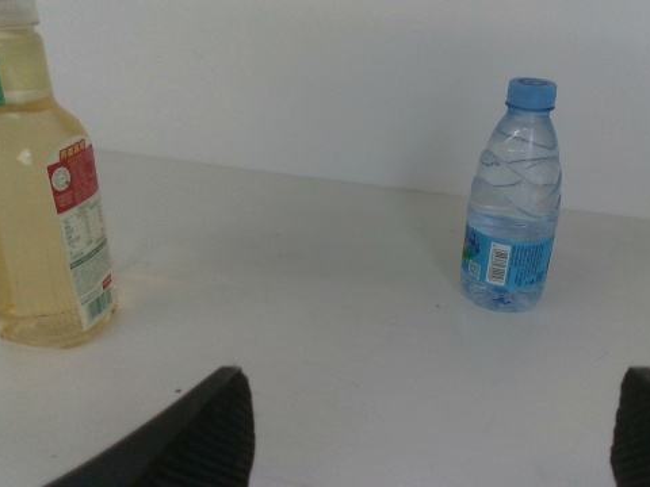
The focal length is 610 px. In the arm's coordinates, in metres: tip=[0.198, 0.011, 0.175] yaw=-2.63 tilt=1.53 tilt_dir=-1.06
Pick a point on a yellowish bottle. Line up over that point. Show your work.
Yellowish bottle: at (41, 203)
Going straight down, the gripper lands: below the image
Gap right in the image ≈ -0.204 m
Gap up in the image ≈ 0.220 m
Image right, in the arm's axes = (cos(yaw), sin(yaw)) = (cos(-2.63), sin(-2.63)) = (-0.872, -0.490)
Image up, in the arm's axes = (-sin(yaw), cos(yaw)) = (0.490, -0.872)
Move = gap right · image right + gap up · image up = -0.204 · (-0.872, -0.490) + 0.220 · (0.490, -0.872) = (0.286, -0.092) m
Target = tip + move = (0.198, 0.011) + (0.286, -0.092) = (0.484, -0.081) m
Distance to move = √(0.286² + (-0.092)²) = 0.300 m
Lined up already (within 0.02 m)? 0.300 ≥ 0.02, so no
